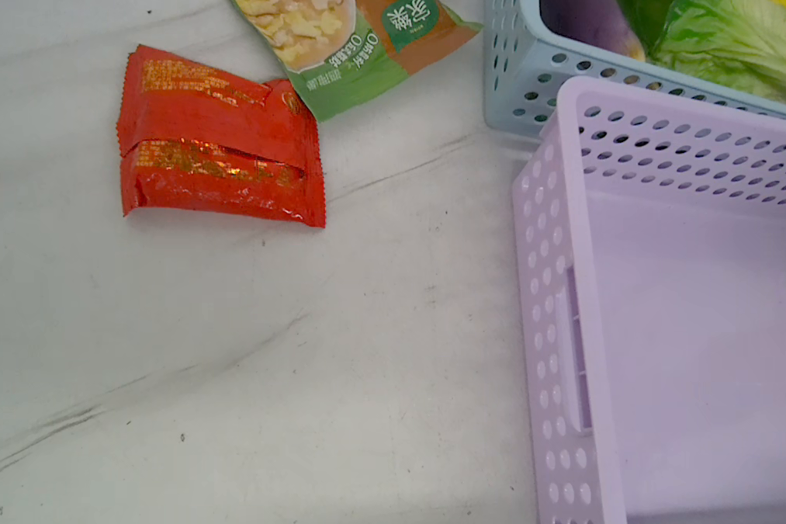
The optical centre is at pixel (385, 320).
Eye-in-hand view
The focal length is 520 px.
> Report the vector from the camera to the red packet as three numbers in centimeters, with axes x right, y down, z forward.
(-9.2, -8.6, 25.6)
